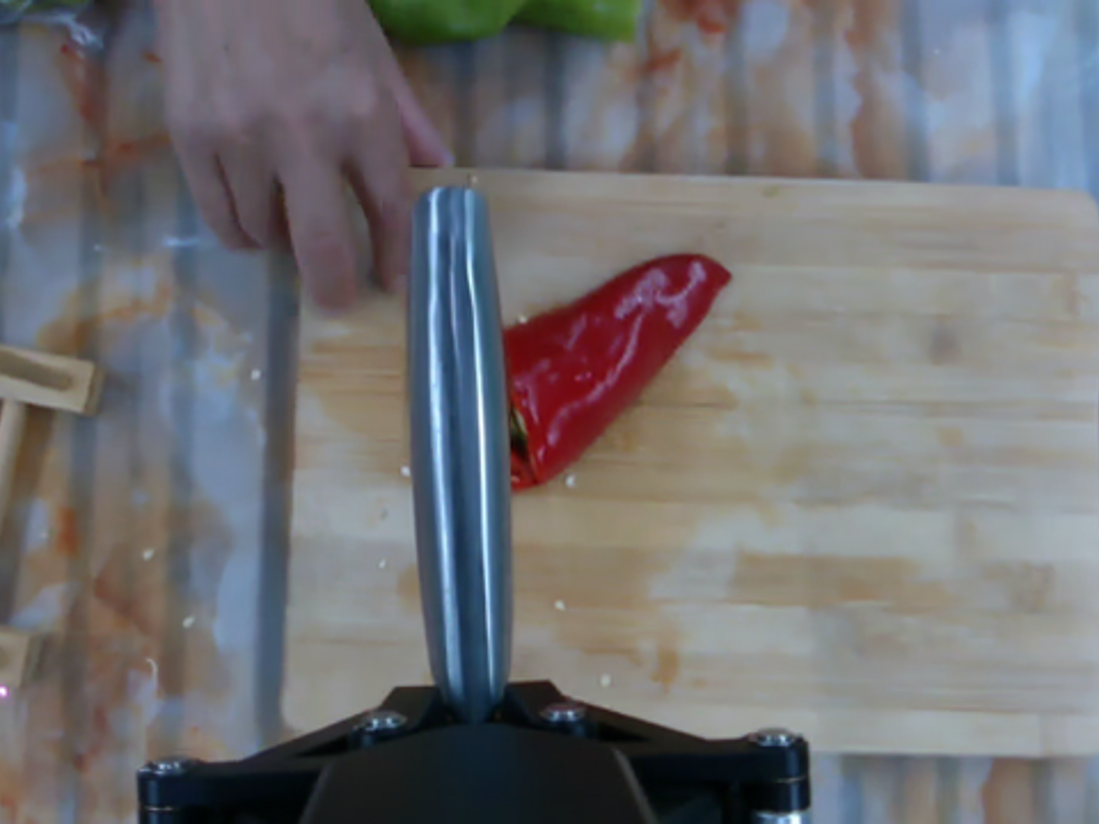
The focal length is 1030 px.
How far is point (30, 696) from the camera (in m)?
0.43
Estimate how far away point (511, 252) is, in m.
0.44
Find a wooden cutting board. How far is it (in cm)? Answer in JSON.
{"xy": [811, 564], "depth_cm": 42.4}
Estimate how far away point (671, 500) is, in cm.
42.6
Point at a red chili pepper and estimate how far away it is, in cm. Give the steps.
Location: (589, 353)
Endpoints: (552, 311), (638, 396)
Apparent size = √((638 - 552)² + (396 - 311)²) = 121 px
Physical size ≈ 4.9 cm
Depth = focal length × physical size / apparent size = 1030 × 4.9 / 121 = 41.7 cm
